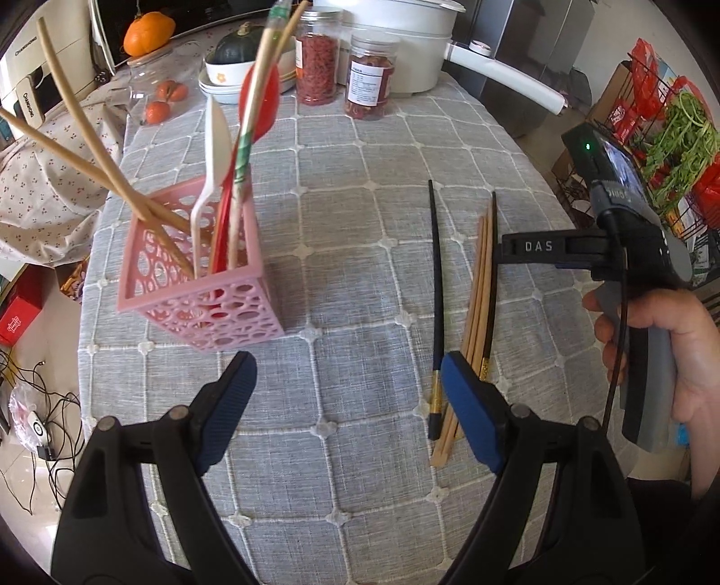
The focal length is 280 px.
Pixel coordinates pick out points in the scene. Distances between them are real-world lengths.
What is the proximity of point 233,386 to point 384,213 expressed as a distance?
0.680 ft

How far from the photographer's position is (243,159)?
0.357 feet

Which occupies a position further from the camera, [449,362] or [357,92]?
[357,92]

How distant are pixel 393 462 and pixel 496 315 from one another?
0.14 meters

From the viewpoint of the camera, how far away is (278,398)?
176mm

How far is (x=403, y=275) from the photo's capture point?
0.22 meters

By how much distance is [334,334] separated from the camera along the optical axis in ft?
0.65

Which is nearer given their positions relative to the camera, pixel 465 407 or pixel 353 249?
pixel 465 407

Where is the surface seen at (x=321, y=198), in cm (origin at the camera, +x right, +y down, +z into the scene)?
(-2.5, -8.0, 25.3)

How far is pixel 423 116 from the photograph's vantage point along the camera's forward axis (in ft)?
1.08

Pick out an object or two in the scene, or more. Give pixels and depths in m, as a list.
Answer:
- black chopstick (435, 288): 0.220 m
- pink basket (197, 288): 0.104 m
- white spoon (211, 149): 0.104 m
- red spoon (267, 112): 0.113 m
- grey checked cloth (360, 216): 0.247 m

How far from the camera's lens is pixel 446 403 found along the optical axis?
0.18 meters

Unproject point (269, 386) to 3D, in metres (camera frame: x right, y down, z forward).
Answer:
(-0.055, 0.073, 0.179)

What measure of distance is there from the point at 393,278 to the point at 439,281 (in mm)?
39

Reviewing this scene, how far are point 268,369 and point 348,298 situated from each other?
0.08 meters

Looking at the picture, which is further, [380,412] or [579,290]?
[579,290]

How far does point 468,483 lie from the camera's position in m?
0.15

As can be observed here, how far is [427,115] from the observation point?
0.33 m
